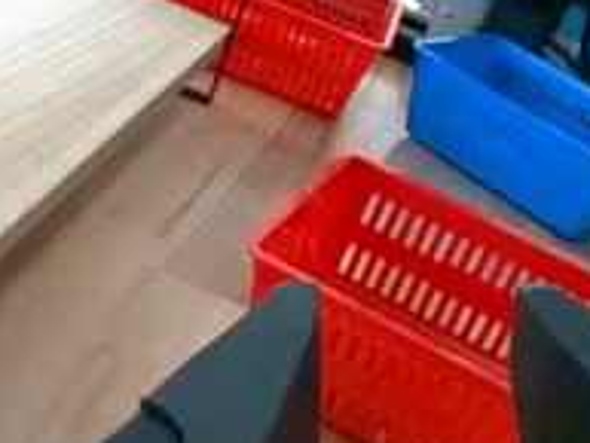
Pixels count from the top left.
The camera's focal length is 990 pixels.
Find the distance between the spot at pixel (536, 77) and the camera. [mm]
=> The spot at pixel (536, 77) sits about 653mm away.
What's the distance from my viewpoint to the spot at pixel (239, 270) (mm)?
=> Maybe 431mm.
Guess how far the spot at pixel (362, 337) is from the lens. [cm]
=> That's 34cm.
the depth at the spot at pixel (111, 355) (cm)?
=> The spot at pixel (111, 355) sits about 36cm away.
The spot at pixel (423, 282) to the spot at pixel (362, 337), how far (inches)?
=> It's about 4in.
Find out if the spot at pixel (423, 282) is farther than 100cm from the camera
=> No.
